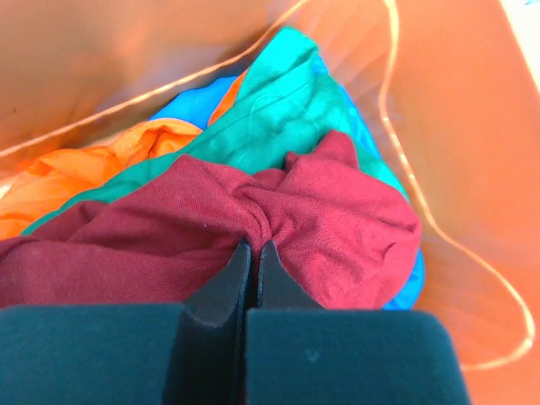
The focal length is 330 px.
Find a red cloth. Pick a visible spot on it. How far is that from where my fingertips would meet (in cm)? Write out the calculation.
Where the fingertips would meet: pixel (258, 248), depth ~ 14.9 cm
Red cloth: pixel (343, 229), depth ~ 14.0 cm
Ahead = object depth - fingertip depth = 14.0 - 14.9 = -0.9 cm
Right of the fingertips ~ 3.7 cm
Down from the fingertips ~ -0.9 cm
Total distance = sqrt(ahead**2 + right**2 + down**2) = sqrt((-0.9)**2 + 3.7**2 + (-0.9)**2) = 3.9 cm
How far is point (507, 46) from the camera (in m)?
0.153
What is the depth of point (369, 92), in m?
0.242
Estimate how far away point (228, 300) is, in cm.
8.2
